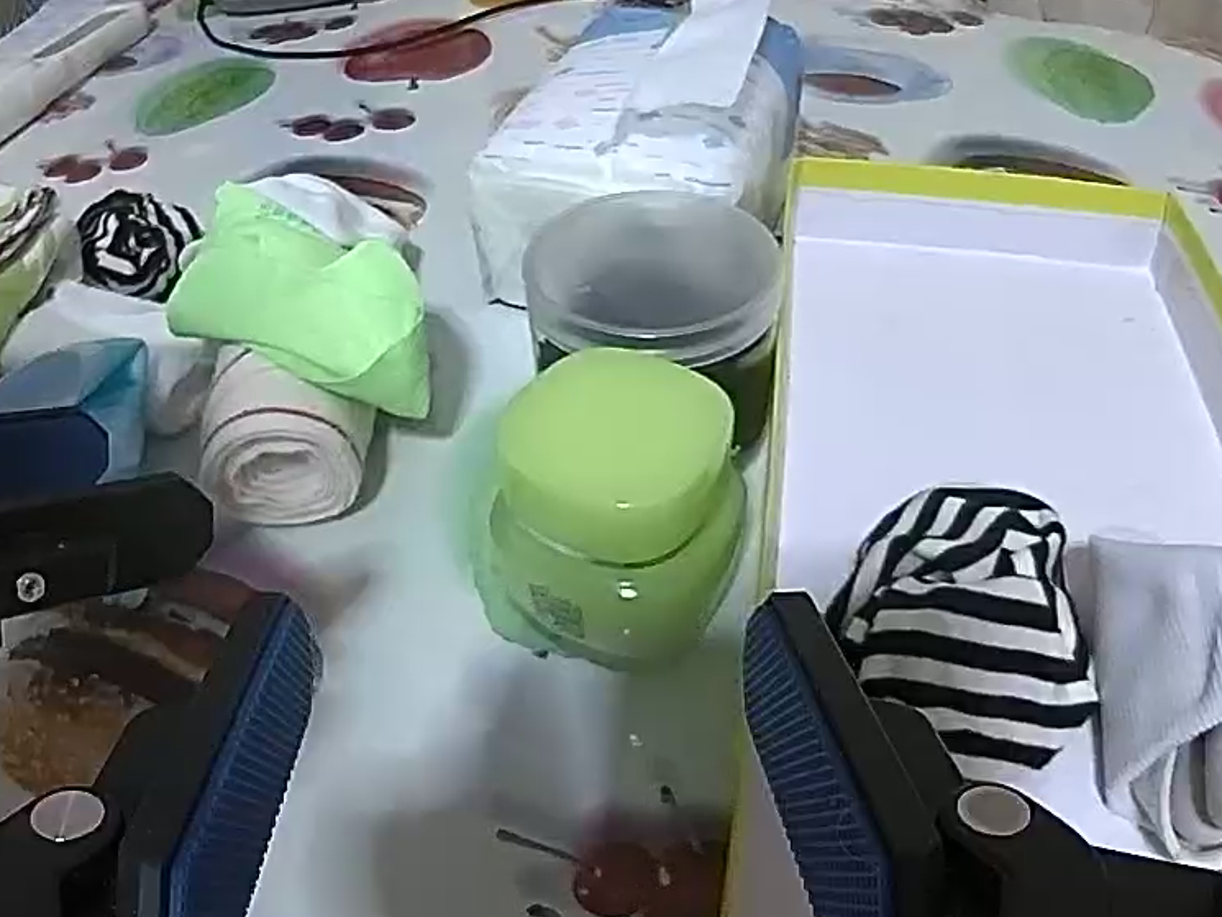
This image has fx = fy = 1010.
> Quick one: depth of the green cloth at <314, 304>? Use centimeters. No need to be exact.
28 cm
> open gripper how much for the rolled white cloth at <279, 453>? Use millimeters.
47 mm
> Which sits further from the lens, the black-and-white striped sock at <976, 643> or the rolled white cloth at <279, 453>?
the rolled white cloth
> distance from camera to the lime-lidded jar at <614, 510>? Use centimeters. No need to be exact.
20 cm
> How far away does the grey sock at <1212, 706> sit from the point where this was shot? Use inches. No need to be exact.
6 in
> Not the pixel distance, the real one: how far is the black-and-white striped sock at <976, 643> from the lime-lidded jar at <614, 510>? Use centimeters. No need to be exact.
8 cm
